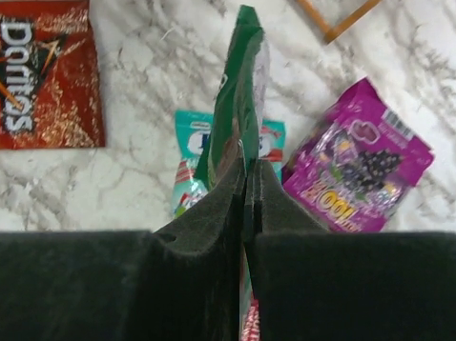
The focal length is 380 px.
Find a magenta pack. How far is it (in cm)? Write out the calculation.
Location: (362, 158)
Edge pixels: (315, 127), (402, 199)
Apparent span = sqrt((402 - 315)^2 + (199 - 127)^2) = 113 px
Actual span: about 13.4 cm
Distance from the camera = focal length * actual span / apparent span = 380 * 13.4 / 113 = 45.1 cm
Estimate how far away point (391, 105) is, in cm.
52.1
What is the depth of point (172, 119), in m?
0.462
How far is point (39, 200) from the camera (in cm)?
42.5
